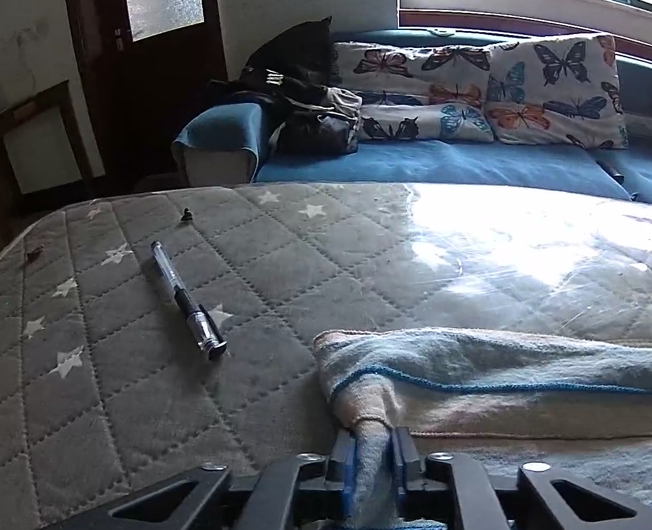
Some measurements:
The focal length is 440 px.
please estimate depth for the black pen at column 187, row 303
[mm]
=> I'd estimate 249 mm.
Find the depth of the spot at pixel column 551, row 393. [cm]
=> 17.1 cm.
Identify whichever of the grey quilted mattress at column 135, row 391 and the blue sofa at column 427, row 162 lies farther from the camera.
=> The blue sofa lies farther out.
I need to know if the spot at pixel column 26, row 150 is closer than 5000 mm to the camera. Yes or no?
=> Yes.
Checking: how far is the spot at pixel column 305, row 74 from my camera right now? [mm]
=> About 1538 mm from the camera.
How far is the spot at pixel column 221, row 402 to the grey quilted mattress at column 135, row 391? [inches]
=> 2.1 in or so.
